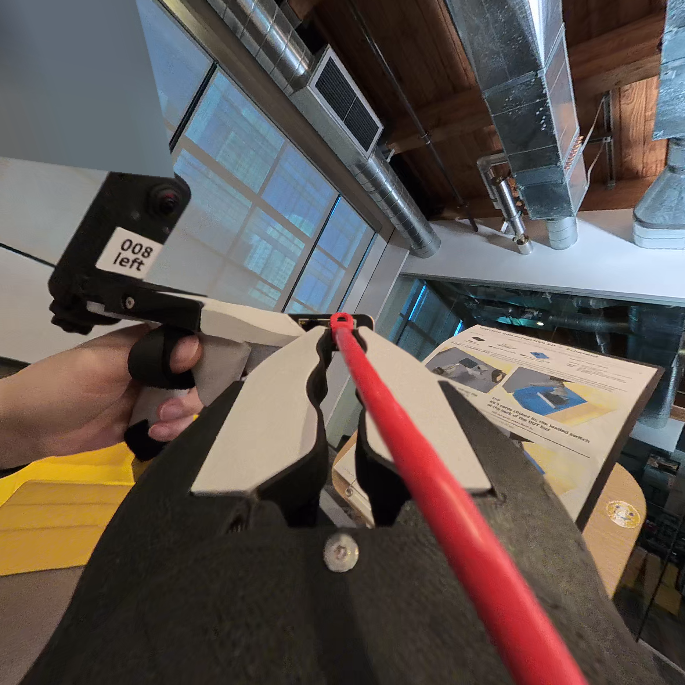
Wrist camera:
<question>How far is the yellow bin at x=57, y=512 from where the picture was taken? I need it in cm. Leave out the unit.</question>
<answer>27.4</answer>
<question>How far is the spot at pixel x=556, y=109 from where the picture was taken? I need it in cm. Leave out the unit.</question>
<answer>164.5</answer>
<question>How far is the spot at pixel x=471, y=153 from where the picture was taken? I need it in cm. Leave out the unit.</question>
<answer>295.0</answer>
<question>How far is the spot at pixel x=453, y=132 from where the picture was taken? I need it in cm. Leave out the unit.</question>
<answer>245.6</answer>
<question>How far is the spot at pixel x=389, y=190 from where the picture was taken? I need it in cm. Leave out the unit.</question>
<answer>289.5</answer>
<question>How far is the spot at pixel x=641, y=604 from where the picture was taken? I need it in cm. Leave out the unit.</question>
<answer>267.8</answer>
